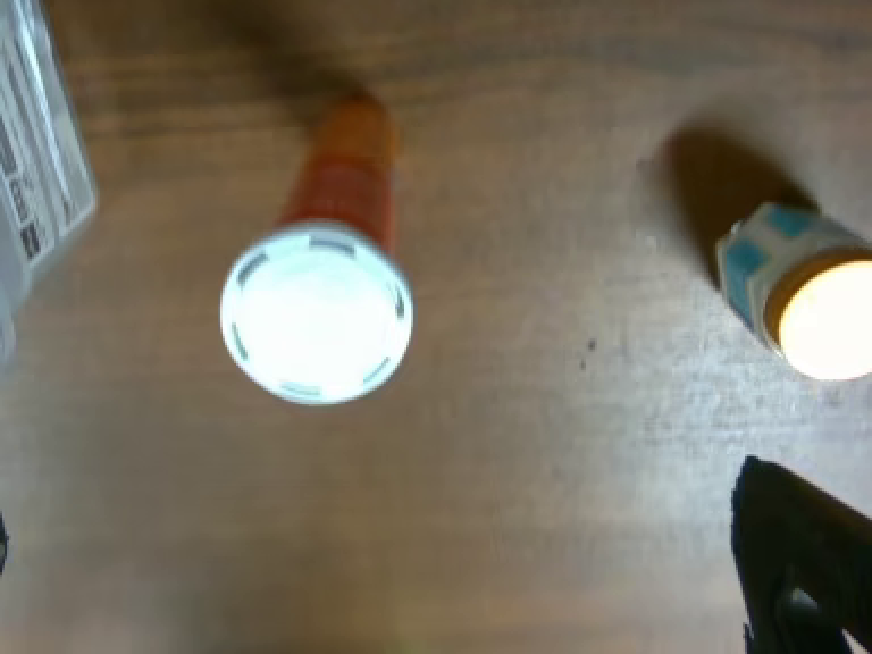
Question: Side offset from my fingertips to the container near x=823, y=298?
Answer: Right 14.0 centimetres.

Question: How much higher or lower than the tool line is the glossy orange tube, as seen by the wrist camera?
Answer: Up 1.5 centimetres.

Question: Would a 30 centimetres advance of the TCP along its approach vector fall short of the container near x=823, y=298? Reply YES or NO.
Answer: NO.

